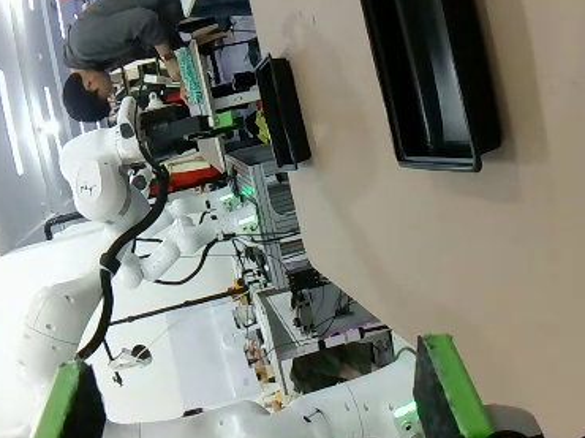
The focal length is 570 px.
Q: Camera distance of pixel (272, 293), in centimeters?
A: 281.4 cm.
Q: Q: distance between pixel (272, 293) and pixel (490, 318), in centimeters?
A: 239.2 cm.
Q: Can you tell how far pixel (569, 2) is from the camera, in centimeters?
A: 26.9 cm.
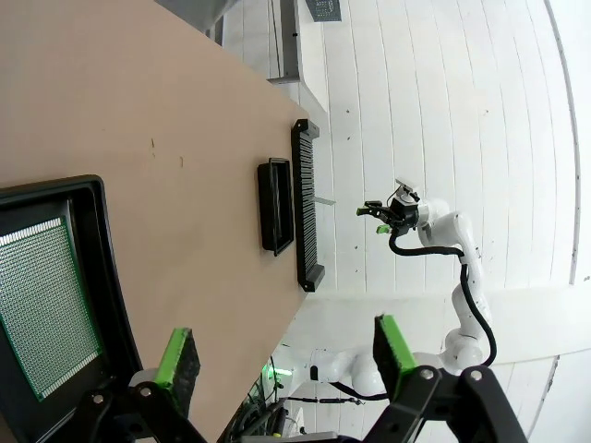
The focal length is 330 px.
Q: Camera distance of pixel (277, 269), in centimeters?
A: 73.8 cm.
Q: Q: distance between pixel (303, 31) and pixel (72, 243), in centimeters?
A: 113.3 cm.
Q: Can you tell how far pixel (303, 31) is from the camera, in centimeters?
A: 107.0 cm.
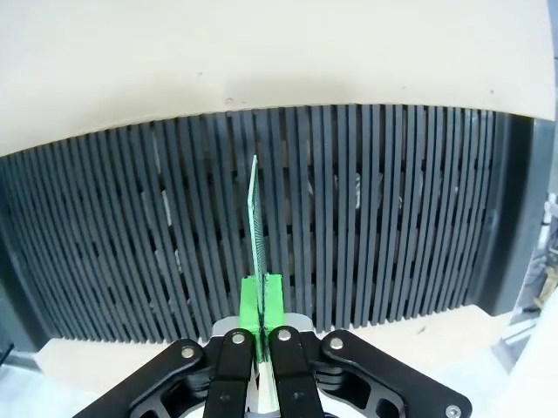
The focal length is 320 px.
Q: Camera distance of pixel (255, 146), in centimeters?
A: 18.9 cm.
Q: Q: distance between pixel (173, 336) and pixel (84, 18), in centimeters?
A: 25.8 cm.
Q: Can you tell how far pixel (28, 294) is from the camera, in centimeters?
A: 20.9 cm.
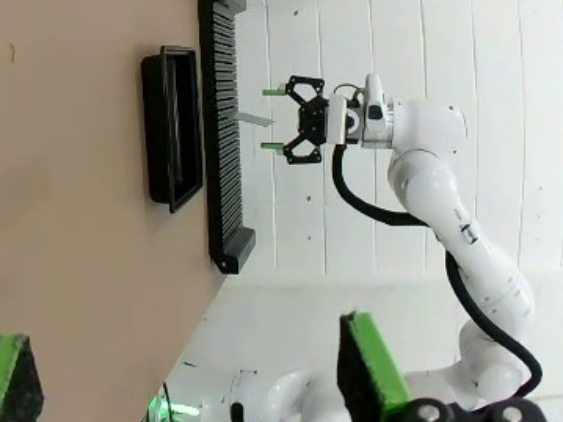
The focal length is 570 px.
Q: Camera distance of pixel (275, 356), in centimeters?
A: 222.3 cm.
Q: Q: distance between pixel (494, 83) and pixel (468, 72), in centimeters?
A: 11.2 cm.
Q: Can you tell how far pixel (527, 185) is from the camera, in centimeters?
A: 206.6 cm.
